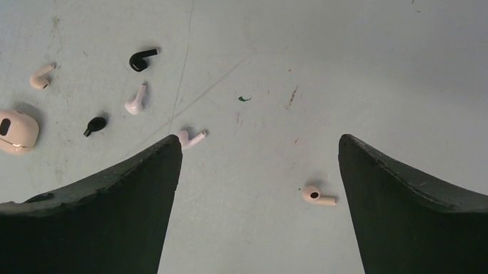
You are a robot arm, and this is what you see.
Operator: How much distance separates the camera from the earbud @ <138, 64>? Answer in mm. No need to be exact.
Robot: Roughly 310 mm from the viewpoint.
Operator: Tell me how much farther the gripper must advance to line up with the beige case @ <13, 128>. Answer in mm. No need to be exact.
Robot: About 106 mm along the axis.
Operator: left or right for the beige case @ <13, 128>
Robot: From what I can see, left.
